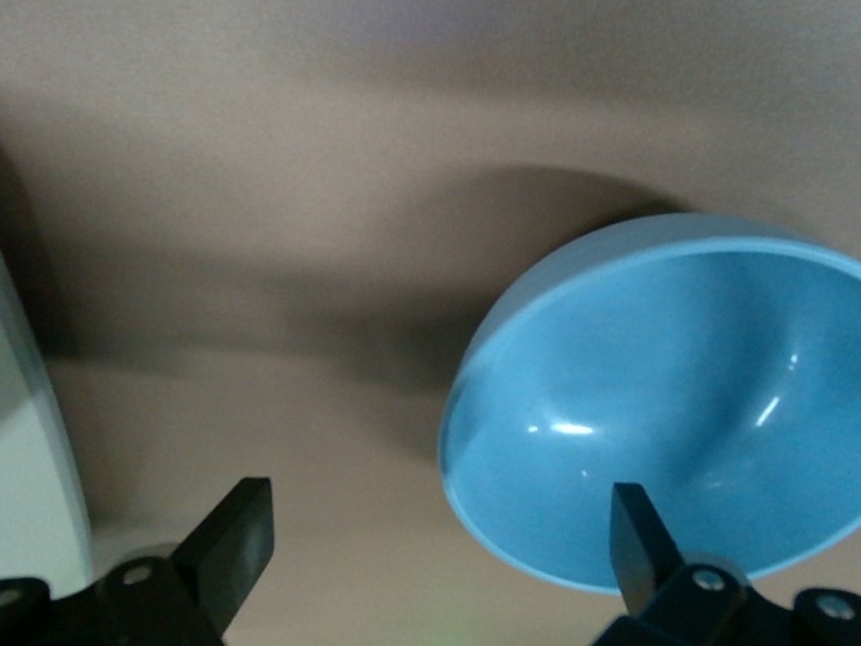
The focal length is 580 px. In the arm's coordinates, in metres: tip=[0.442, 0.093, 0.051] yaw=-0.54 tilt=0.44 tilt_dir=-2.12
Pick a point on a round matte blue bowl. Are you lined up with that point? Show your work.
Round matte blue bowl: pixel (720, 363)
Going straight down, the gripper lands at: (444, 503)
Error right in the picture: about 0.096 m
Error up in the picture: about 0.011 m
Picture right, in the arm's axes = (cos(yaw), sin(yaw)) = (cos(-0.54), sin(-0.54)) = (0.858, -0.514)
Picture up, in the arm's axes = (-sin(yaw), cos(yaw)) = (0.514, 0.858)
Move = error right * picture right + error up * picture up = 0.096 * (0.858, -0.514) + 0.011 * (0.514, 0.858) = (0.088, -0.040) m
Goal = tip + move = (0.442, 0.093) + (0.088, -0.040) = (0.530, 0.053) m
Distance to move = sqrt(0.088^2 + (-0.040)^2) = 0.097 m
Lined up (within 0.02 m)? 0.097 >= 0.02, so no
